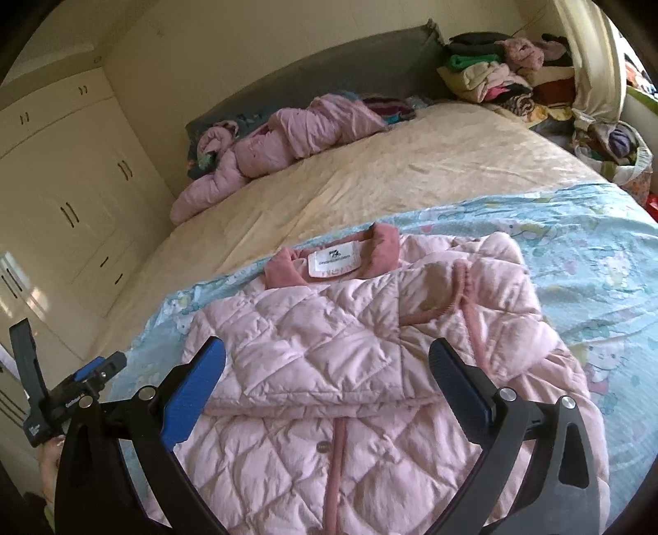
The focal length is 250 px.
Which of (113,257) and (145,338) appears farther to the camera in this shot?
(113,257)

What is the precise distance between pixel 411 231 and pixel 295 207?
426 mm

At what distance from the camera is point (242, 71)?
4.889 feet

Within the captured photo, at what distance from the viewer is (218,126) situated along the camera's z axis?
4.260 ft

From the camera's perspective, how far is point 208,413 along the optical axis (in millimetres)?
281

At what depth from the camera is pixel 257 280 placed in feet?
1.498

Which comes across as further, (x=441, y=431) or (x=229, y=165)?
(x=229, y=165)

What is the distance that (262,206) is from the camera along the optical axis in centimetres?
90.1

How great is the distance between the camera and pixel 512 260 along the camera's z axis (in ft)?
0.816

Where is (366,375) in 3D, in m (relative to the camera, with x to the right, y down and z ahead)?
(0.035, 0.095, 0.216)

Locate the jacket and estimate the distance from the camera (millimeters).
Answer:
(349, 362), 229 millimeters

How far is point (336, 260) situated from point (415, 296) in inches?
7.47

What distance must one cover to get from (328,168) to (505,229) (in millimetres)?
723

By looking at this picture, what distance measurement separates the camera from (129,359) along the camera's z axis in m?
0.516

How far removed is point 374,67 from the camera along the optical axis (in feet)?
4.226

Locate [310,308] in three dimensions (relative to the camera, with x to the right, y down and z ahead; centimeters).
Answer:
(-2.1, 4.4, 29.9)

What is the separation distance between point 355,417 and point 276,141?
126.0 centimetres

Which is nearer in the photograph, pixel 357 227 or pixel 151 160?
pixel 357 227
